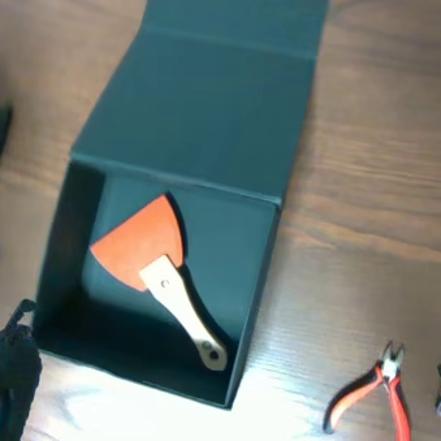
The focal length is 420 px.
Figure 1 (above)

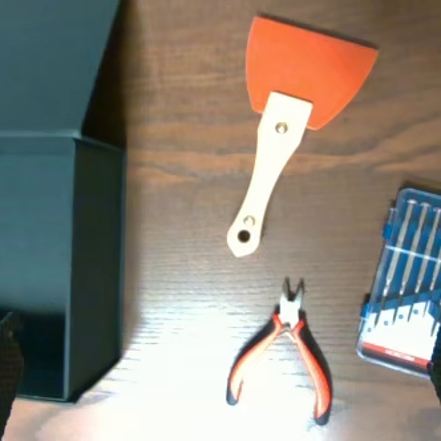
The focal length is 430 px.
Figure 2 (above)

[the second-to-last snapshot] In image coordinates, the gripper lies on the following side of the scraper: right.
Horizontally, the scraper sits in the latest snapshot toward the right.
